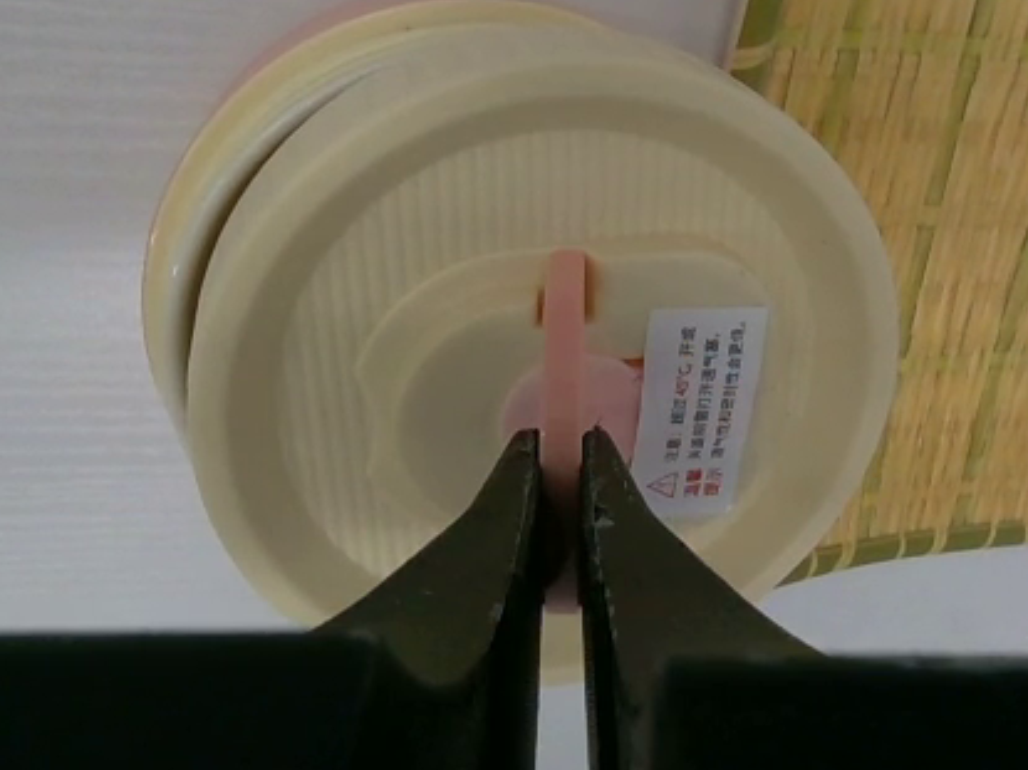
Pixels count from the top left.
<question>width of the small white label?
Options: 3.0 inches | 0.7 inches | 1.5 inches</question>
<answer>0.7 inches</answer>
